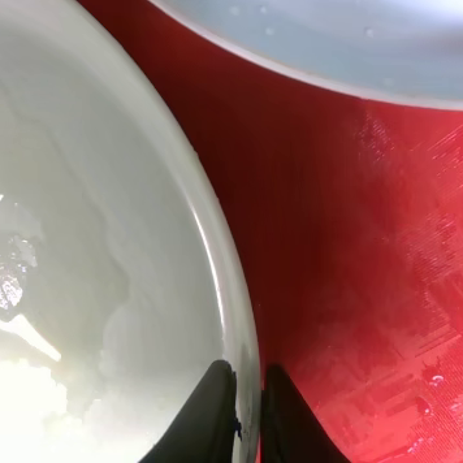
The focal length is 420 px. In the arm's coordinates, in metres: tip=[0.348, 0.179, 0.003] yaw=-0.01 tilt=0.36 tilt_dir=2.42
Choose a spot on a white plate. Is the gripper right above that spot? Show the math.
White plate: pixel (42, 307)
Spot straight below the gripper: (244, 380)
Gap right in the picture ≈ -0.059 m
Gap up in the picture ≈ 0.008 m
Picture right, in the arm's axes = (cos(yaw), sin(yaw)) = (cos(-0.01), sin(-0.01)) = (1.000, -0.010)
Picture up, in the arm's axes = (-sin(yaw), cos(yaw)) = (0.010, 1.000)
Move = gap right × picture right + gap up × picture up = -0.059 × (1.000, -0.010) + 0.008 × (0.010, 1.000) = (-0.059, 0.009) m
Target = tip + move = (0.348, 0.179) + (-0.059, 0.009) = (0.289, 0.188) m
Length of the move = √((-0.059)² + 0.009²) = 0.060 m
Lined up (within 0.02 m)? 0.060 ≥ 0.02, so no
